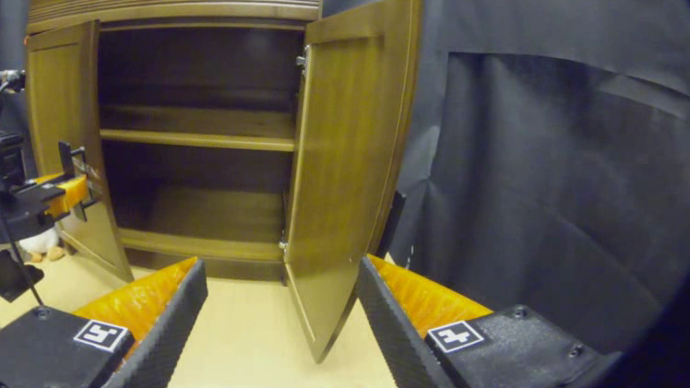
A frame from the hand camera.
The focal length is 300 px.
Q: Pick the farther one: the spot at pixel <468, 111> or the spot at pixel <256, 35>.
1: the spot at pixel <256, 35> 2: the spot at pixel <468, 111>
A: 2
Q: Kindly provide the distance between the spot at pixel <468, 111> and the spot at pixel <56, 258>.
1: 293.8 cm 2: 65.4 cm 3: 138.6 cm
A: 3
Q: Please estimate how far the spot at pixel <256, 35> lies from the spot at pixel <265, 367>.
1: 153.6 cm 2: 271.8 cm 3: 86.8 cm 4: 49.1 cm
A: 3
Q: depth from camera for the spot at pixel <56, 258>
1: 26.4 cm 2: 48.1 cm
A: 2
